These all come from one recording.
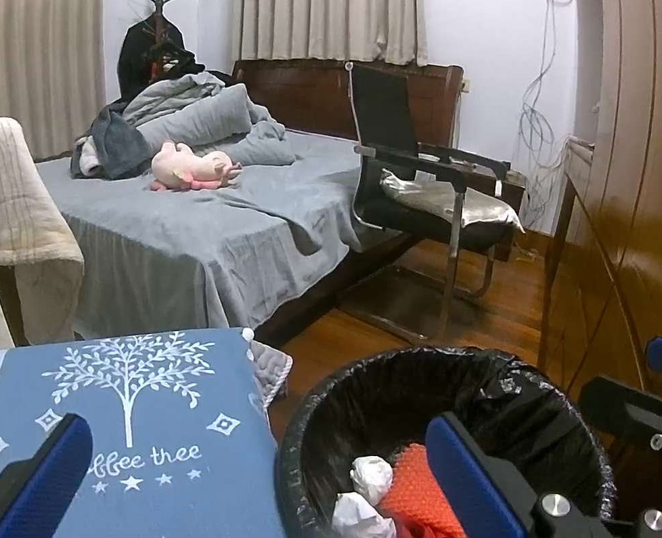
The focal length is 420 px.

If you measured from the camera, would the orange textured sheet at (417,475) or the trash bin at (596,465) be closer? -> The trash bin, it seems.
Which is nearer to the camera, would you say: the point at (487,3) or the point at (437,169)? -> The point at (437,169) is the nearer one.
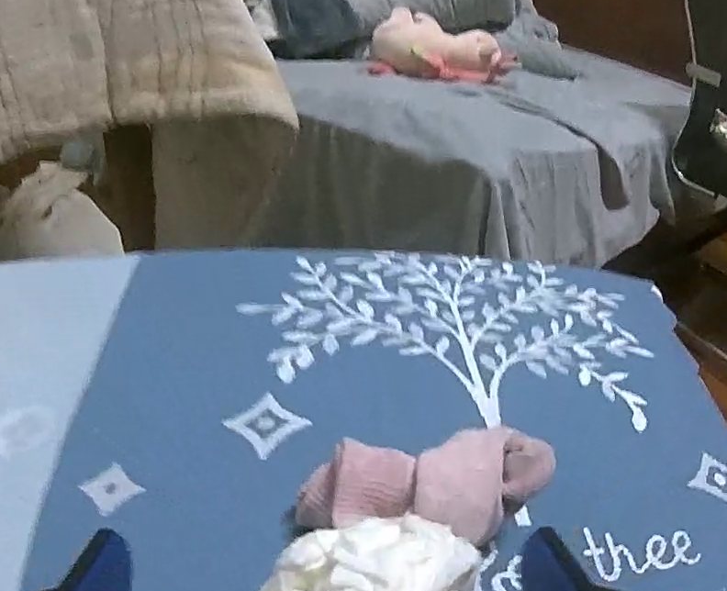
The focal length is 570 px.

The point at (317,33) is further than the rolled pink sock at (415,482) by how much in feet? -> About 4.3 feet further away.
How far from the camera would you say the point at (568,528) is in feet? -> I'd estimate 0.6 feet.
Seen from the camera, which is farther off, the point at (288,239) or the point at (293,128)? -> The point at (288,239) sits farther back.
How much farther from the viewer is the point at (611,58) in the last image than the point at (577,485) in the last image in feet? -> Roughly 7.1 feet.
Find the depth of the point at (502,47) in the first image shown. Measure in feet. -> The point at (502,47) in the first image shown sits about 7.2 feet away.
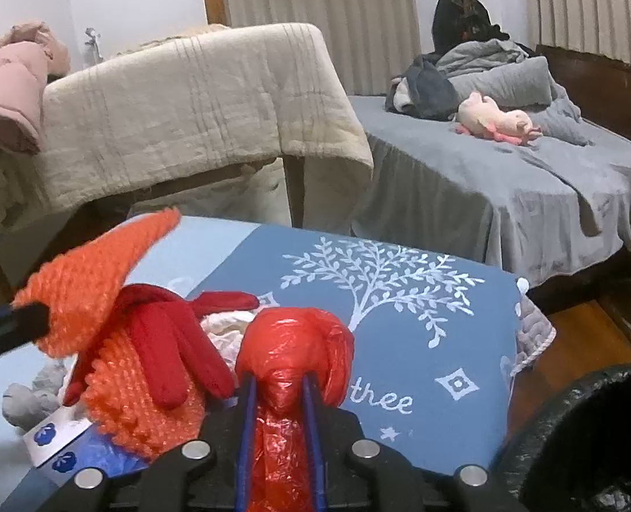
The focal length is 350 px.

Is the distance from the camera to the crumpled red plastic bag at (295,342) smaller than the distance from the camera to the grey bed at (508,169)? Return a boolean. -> True
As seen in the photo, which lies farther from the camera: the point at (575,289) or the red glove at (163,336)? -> The point at (575,289) is further away.
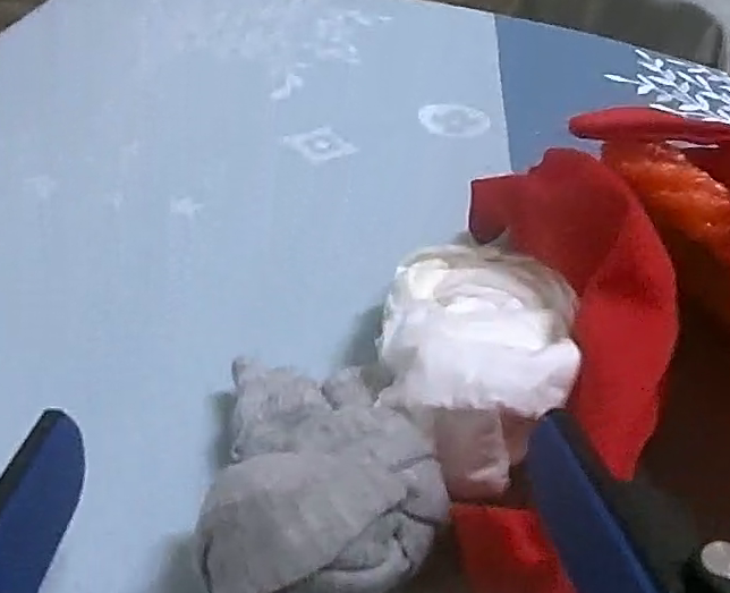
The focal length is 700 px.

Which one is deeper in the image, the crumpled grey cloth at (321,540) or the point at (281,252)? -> the point at (281,252)
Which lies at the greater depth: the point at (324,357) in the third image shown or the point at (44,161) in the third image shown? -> The point at (44,161) in the third image shown is the more distant one.
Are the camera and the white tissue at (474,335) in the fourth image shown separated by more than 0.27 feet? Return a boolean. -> True
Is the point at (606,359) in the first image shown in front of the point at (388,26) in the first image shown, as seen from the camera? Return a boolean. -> True
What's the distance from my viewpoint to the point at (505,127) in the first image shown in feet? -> Depth: 7.7 feet.
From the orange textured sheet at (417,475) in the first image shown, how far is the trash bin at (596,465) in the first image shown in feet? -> 0.7 feet
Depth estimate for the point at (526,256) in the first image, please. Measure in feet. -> It's roughly 8.1 feet from the lens.
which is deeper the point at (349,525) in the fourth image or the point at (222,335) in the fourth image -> I think the point at (222,335) in the fourth image.
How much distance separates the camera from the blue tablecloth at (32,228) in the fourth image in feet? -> Its depth is about 0.7 feet.
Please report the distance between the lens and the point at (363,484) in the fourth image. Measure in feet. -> 0.4 feet from the camera.
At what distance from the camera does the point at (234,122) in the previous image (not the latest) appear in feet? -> Its depth is about 2.1 feet.
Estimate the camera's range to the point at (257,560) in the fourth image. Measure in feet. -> 0.4 feet.
